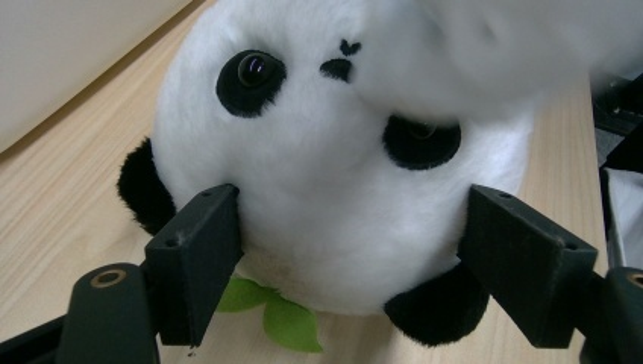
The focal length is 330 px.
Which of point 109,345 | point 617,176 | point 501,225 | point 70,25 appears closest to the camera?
point 109,345

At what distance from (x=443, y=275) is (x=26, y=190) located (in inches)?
7.81

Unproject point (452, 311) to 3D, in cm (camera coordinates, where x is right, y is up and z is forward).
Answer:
(3.6, -3.6, 9.0)

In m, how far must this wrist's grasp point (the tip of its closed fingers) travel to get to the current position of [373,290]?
0.035

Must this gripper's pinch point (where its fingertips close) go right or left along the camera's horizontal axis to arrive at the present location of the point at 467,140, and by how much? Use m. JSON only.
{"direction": "right", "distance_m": 0.026}

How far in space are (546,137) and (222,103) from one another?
216 millimetres

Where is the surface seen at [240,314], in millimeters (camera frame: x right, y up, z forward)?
(-36, -59, 147)

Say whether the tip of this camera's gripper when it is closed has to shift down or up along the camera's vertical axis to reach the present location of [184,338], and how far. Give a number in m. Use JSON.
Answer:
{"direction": "down", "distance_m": 0.024}

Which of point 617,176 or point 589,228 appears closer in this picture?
point 589,228

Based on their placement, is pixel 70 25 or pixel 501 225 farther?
pixel 70 25

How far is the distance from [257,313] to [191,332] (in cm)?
8.7

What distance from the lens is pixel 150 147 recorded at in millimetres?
96

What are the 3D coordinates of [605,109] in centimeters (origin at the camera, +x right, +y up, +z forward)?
(98.6, 25.1, 113.2)

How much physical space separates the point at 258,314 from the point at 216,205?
0.090m

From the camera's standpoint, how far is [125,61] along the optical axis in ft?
0.695

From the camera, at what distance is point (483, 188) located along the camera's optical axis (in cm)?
8.3

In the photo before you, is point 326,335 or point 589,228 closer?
point 326,335

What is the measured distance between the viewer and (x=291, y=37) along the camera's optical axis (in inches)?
3.05

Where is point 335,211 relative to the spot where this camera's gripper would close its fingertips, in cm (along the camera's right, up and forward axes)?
(-0.6, 0.0, -3.5)

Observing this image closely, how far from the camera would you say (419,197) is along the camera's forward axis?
80 millimetres

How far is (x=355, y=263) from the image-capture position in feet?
0.270

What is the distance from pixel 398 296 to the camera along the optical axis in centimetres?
8.9

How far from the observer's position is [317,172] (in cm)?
7.6

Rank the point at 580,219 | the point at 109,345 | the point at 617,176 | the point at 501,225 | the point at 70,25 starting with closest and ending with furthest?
the point at 109,345 → the point at 501,225 → the point at 70,25 → the point at 580,219 → the point at 617,176

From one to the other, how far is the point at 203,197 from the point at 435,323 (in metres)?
0.070

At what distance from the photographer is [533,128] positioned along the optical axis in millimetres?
216

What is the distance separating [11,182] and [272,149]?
0.562 feet
